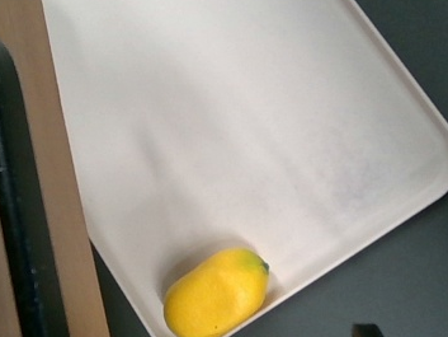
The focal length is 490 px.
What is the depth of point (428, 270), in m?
0.353
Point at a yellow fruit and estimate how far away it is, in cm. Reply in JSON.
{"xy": [222, 291], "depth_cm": 33.6}
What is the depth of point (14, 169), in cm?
12.1
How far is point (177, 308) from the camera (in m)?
0.345
